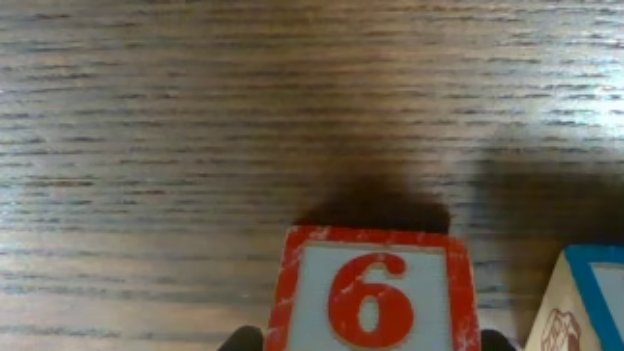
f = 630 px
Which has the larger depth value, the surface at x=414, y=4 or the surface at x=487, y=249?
The surface at x=487, y=249.
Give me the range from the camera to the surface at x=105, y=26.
0.086m.
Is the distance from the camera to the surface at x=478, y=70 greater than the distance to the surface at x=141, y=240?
No.
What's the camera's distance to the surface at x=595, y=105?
0.090m.
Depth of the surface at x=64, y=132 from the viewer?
0.097m.
